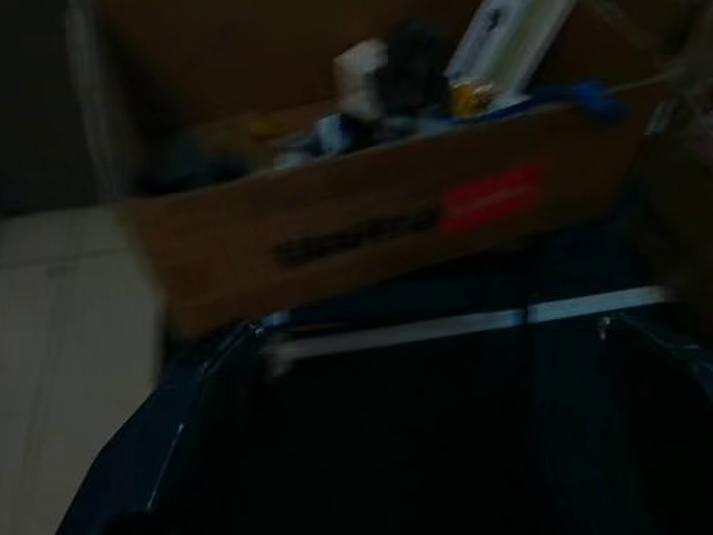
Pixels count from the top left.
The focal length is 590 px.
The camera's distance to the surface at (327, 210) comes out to 44.7cm.
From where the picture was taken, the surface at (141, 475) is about 6.9cm away.
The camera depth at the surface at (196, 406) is 7.8cm.
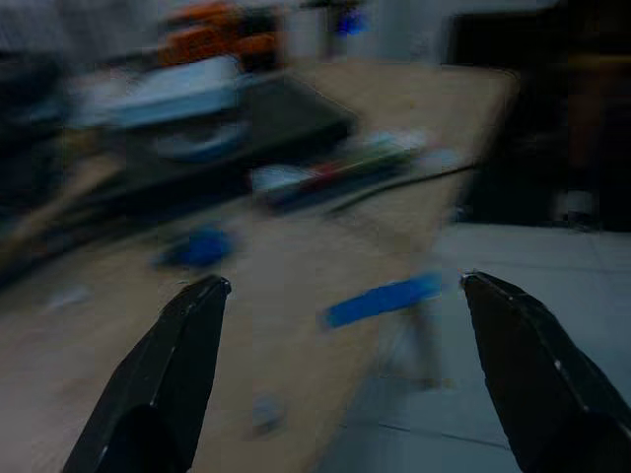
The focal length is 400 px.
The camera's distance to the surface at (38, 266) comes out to 34.2cm.
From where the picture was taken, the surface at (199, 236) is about 32.3cm away.
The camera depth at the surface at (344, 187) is 35.5cm.
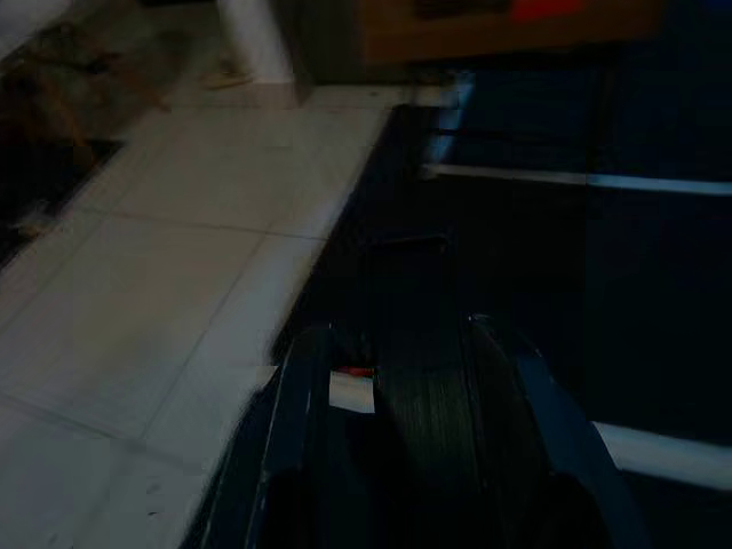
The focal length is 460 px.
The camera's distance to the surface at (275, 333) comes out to 101.5cm.
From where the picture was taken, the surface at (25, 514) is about 91.7cm away.
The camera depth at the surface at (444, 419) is 9.0cm.
